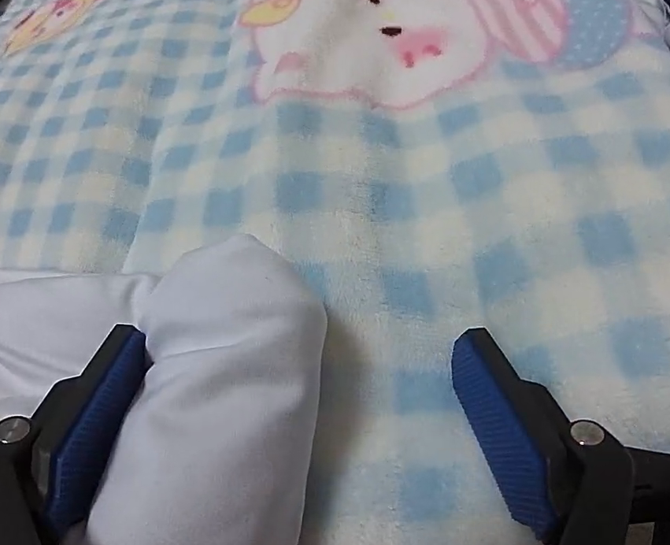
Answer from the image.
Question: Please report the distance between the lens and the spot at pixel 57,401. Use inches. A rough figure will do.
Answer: 3 in.

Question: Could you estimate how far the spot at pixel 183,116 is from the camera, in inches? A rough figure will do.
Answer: 8 in.

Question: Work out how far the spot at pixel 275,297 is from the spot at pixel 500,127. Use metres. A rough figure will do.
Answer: 0.09 m.

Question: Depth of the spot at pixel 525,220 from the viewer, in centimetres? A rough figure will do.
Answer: 11 cm.

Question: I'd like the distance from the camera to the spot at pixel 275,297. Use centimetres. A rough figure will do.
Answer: 10 cm.

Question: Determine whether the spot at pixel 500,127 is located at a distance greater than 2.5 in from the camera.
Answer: Yep.

